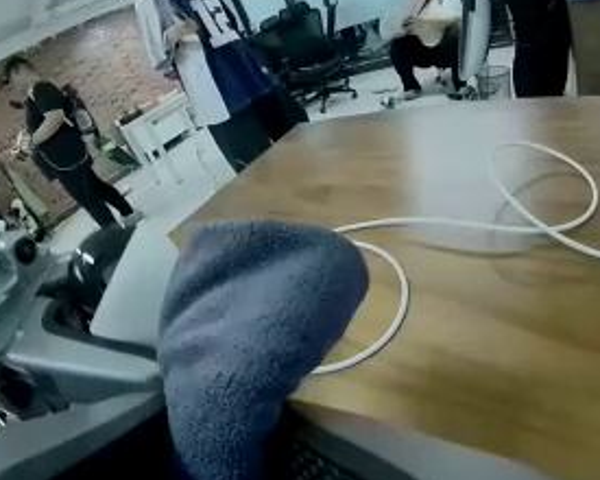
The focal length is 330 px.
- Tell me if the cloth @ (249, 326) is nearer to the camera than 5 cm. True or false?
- false
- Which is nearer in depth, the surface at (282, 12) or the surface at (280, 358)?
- the surface at (280, 358)
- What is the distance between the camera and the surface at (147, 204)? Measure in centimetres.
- 298.8 cm
